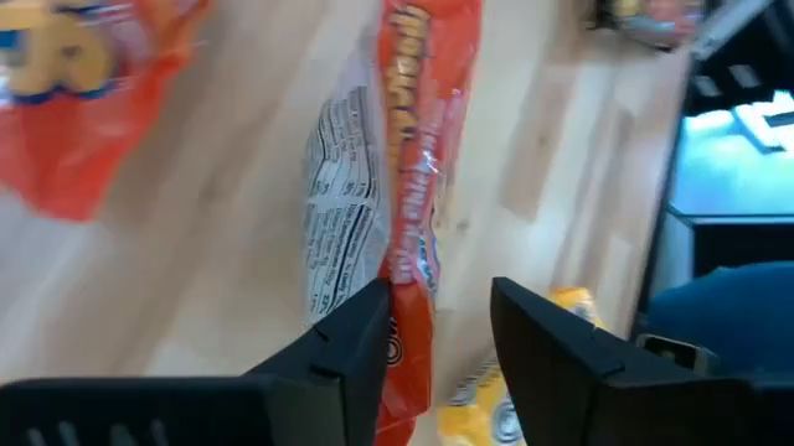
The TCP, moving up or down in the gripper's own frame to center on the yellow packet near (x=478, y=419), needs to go 9.8 centimeters down.
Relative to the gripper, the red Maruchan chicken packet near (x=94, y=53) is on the left.
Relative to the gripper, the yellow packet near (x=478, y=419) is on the right.
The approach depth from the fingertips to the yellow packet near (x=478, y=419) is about 5.4 centimeters.
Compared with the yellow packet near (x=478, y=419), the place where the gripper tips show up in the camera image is higher.
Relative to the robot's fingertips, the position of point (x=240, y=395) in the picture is lower.
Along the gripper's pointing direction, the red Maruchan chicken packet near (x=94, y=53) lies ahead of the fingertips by 2.3 centimeters.
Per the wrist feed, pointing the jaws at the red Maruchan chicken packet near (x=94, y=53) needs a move up.
